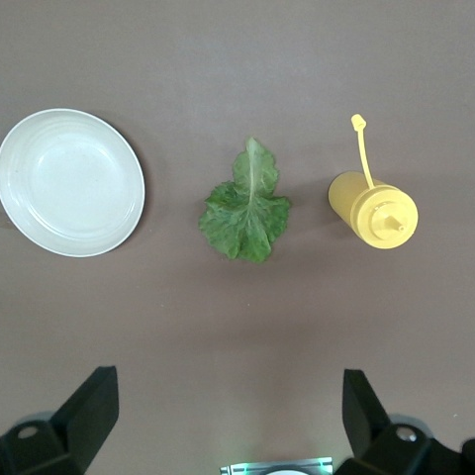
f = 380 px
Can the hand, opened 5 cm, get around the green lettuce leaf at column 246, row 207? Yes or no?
no
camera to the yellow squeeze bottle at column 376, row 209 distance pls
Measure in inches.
14.7 in
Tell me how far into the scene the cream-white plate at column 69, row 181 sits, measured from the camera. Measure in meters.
0.528 m
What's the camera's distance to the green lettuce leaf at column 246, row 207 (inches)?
20.6 in
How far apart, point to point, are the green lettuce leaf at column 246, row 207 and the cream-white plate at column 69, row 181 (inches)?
9.8 in
